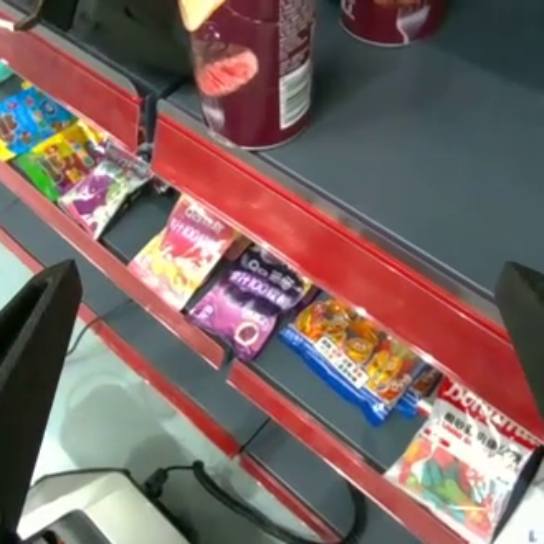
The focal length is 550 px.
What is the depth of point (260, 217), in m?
0.32
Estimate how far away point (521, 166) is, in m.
0.29
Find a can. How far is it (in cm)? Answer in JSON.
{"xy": [252, 33], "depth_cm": 23.8}
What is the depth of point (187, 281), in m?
0.74
